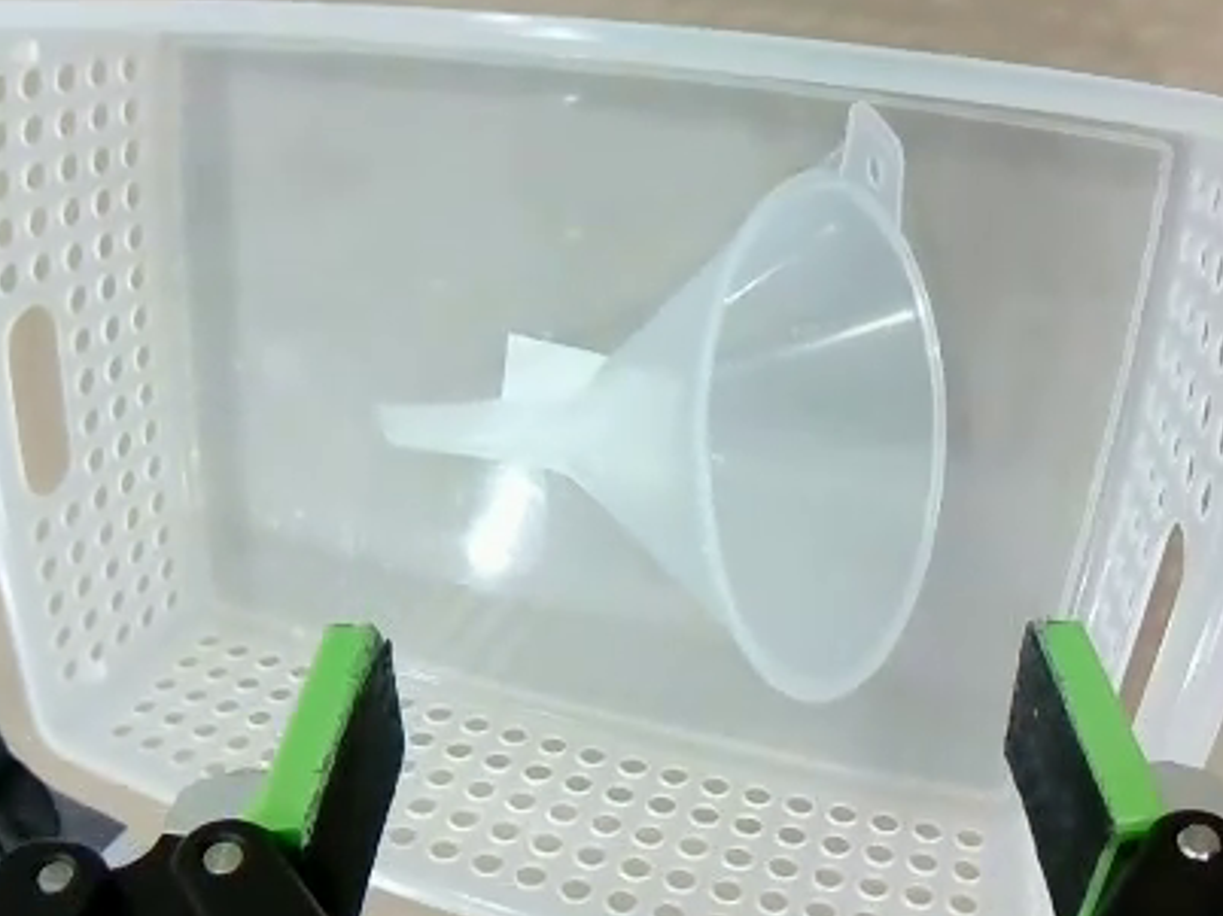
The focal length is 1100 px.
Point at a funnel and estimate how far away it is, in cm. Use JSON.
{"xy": [786, 442], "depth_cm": 26.8}
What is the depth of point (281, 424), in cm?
30.9
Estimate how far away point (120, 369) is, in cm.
29.0
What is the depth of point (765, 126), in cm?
24.5
